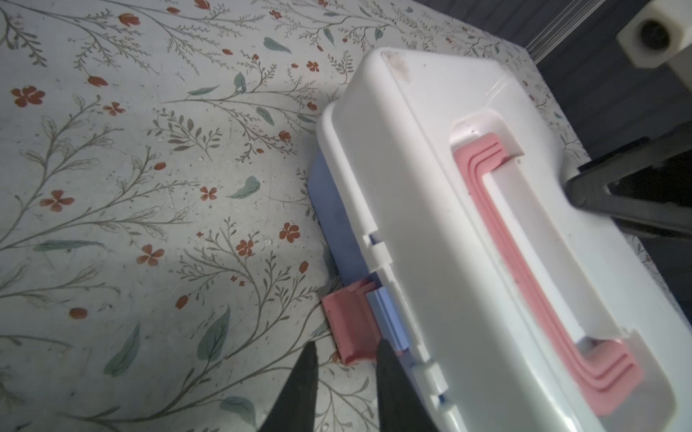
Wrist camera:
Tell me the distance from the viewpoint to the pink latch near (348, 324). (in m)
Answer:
About 0.171 m
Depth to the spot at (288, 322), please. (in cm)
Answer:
About 17.8 cm
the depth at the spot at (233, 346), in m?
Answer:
About 0.160 m
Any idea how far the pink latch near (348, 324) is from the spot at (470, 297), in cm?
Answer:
About 9.6 cm
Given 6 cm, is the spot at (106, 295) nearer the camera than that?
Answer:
No
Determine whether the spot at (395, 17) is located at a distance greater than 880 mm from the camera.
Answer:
No
